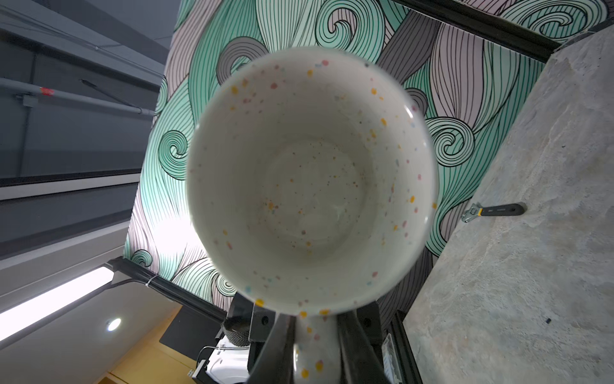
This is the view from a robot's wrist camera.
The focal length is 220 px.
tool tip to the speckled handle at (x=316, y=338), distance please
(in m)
Around 0.014 m to the speckled handle at (x=316, y=338).

